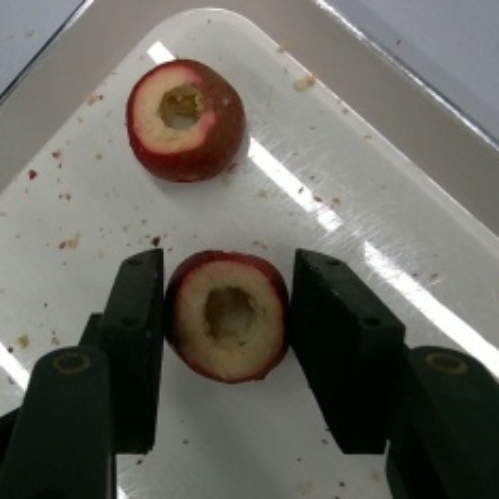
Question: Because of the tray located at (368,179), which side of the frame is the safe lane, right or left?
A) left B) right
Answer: A

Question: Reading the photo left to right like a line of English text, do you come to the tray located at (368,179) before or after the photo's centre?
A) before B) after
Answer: B

